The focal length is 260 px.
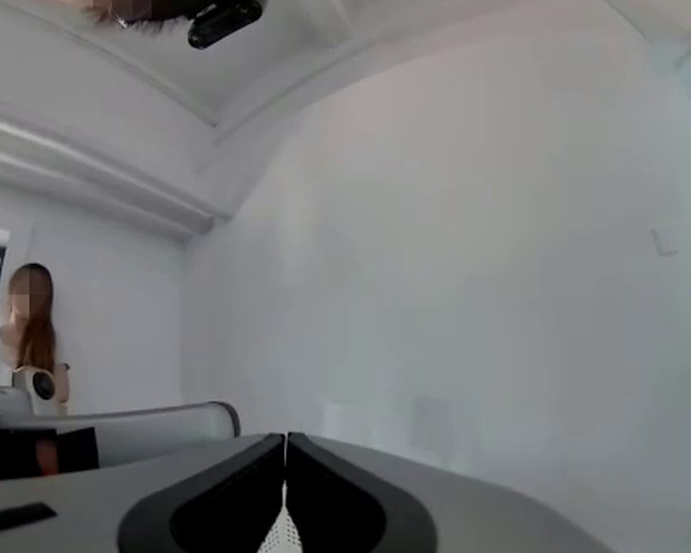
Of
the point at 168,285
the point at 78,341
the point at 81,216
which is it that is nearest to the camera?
the point at 78,341

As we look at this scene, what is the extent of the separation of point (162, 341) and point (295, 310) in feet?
2.990

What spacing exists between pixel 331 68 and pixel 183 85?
1.240 meters

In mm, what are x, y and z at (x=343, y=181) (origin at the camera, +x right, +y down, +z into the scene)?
(0, -418, 1142)

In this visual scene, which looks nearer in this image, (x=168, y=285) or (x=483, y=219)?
(x=483, y=219)

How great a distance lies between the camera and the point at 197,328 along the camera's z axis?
1.354 m

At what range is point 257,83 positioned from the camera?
5.821 ft

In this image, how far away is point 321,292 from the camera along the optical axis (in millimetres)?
1074

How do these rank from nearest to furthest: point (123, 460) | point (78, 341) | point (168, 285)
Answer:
point (123, 460)
point (78, 341)
point (168, 285)

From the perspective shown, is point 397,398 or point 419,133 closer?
point 397,398

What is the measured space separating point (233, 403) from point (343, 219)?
3.411 ft

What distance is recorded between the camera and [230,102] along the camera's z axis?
189.1 cm

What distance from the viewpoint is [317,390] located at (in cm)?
98.2

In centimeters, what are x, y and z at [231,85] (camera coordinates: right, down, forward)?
(-86.4, -163.1, 182.0)

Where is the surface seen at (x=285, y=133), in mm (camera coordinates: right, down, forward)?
(-314, -820, 1382)

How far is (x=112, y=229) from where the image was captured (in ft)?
3.678

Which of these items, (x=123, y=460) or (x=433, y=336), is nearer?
(x=123, y=460)

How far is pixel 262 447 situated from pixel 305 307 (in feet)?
3.334

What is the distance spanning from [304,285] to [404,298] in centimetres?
42.9

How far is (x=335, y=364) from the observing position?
980mm

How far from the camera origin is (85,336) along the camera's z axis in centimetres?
86.1

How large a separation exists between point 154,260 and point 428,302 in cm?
153.5

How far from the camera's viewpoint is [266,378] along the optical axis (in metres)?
1.093
